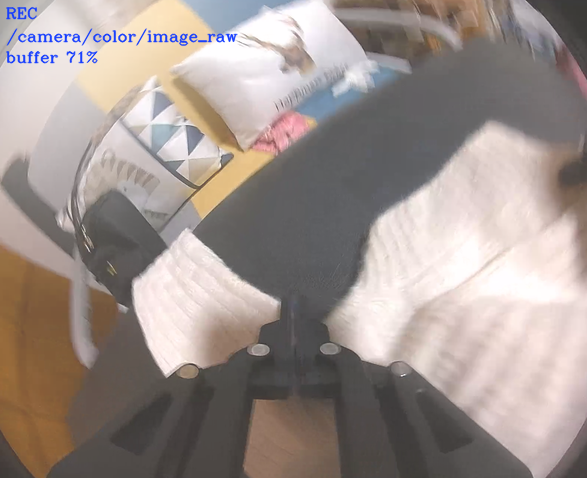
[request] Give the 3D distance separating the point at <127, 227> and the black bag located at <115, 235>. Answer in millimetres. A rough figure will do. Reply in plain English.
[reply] The estimated distance from the black bag located at <115, 235> to the point at <127, 227> is 39 mm.
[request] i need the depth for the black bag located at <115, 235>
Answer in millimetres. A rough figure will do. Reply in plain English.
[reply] The distance from the camera to the black bag located at <115, 235> comes out to 408 mm.
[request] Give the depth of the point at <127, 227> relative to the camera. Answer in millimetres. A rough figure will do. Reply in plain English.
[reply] The distance between the lens and the point at <127, 227> is 440 mm.
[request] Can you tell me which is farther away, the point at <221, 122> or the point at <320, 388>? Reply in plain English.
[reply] Between the point at <221, 122> and the point at <320, 388>, the object deeper in the scene is the point at <221, 122>.
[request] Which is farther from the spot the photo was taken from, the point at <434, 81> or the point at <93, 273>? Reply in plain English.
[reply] In this photo, of the point at <434, 81> and the point at <93, 273>, the more distant one is the point at <93, 273>.
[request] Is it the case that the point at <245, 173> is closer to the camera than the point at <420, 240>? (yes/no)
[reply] no
